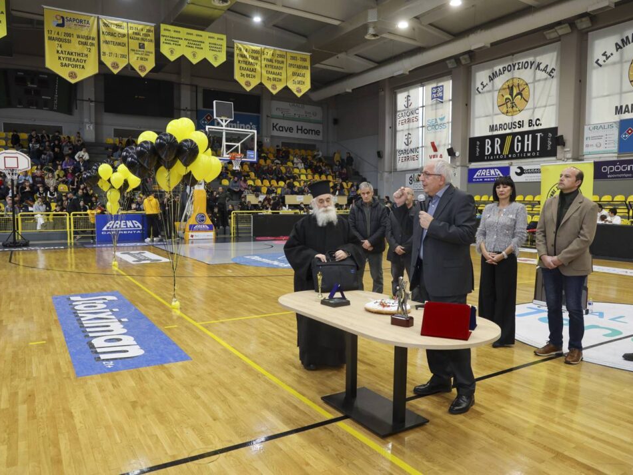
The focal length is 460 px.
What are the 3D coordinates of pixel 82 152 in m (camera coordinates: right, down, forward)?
(-9.91, -3.60, 19.40)

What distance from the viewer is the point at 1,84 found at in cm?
2003

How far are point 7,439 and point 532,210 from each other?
17.3 meters

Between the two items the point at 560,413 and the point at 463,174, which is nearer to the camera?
the point at 560,413

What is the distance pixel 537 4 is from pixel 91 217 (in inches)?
640

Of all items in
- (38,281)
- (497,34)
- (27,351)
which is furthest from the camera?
(497,34)

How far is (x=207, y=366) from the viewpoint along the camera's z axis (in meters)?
4.09

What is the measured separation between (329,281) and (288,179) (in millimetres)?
20067

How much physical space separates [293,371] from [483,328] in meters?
1.86

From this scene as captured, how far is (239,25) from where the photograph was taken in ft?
63.9

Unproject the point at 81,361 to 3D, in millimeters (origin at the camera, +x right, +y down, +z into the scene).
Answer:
(-2106, 1115, 4112)

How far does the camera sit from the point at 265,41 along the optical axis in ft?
66.4

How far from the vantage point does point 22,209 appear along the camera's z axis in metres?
15.4

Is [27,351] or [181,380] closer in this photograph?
[181,380]

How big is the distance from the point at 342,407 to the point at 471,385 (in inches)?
35.5

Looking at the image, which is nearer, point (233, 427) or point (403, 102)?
point (233, 427)

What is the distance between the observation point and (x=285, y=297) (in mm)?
3402

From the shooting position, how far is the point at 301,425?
2.98m

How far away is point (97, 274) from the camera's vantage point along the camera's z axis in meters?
8.99

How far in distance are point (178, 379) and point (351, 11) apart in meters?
15.9

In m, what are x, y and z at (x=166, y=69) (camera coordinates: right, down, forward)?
(-7.67, -8.56, 23.49)

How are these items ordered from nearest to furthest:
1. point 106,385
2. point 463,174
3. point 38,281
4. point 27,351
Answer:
point 106,385 → point 27,351 → point 38,281 → point 463,174

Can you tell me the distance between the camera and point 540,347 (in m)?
4.64
